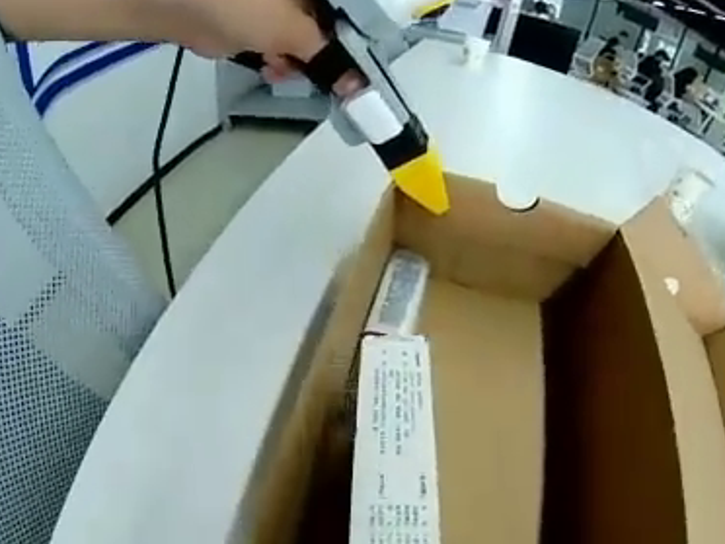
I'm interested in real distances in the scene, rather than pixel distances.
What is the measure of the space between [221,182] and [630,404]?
1994mm

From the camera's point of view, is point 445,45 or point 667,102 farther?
point 667,102

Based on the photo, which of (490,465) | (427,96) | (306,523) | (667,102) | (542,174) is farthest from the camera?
(667,102)

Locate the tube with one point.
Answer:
(392, 470)

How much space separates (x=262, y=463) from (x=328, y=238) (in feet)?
0.64

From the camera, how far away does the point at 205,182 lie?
1.91 metres

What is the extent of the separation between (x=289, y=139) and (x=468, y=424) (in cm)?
231.8

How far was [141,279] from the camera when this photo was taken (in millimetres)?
270

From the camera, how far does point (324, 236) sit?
347 mm

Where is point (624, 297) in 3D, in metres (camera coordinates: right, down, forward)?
(0.155, 0.008, 0.211)

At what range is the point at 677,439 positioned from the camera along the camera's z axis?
125 millimetres

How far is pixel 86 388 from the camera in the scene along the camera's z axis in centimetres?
22.3

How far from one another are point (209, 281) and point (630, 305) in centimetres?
28.7

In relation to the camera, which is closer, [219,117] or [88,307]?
[88,307]

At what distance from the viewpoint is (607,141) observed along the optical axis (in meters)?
0.71

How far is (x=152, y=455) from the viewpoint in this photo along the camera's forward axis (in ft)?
0.64

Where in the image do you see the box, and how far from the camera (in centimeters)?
(634, 431), 15.7 centimeters

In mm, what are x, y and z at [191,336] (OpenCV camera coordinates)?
(-116, 39, 261)

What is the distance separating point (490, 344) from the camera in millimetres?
268
